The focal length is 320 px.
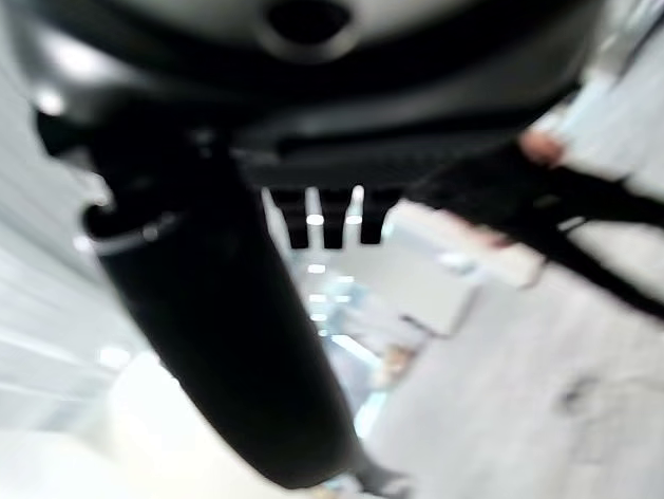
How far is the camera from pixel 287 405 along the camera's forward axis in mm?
69

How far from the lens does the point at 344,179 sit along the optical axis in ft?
0.258

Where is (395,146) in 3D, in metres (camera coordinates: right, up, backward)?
(0.011, 0.019, -0.059)

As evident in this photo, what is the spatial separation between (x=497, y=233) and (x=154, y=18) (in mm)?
365

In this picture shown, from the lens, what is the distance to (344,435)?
80mm

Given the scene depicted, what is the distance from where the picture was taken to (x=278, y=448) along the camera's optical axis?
0.244 ft

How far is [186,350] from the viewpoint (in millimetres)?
58

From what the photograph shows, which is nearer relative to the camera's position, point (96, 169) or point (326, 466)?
point (96, 169)

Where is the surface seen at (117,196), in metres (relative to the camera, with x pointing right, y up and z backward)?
(-0.034, 0.008, -0.050)

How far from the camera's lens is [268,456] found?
0.075 meters

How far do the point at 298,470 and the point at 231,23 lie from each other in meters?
0.093

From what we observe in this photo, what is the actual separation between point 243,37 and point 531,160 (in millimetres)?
331

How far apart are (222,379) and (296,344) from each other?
16 mm

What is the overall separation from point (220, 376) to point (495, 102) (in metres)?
0.068

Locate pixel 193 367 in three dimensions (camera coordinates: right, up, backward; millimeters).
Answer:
(-26, -22, -60)

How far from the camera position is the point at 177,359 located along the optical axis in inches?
2.34

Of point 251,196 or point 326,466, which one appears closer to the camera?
point 251,196

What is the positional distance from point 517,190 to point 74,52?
0.339 metres

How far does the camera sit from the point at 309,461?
0.260ft

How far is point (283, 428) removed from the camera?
0.071 meters
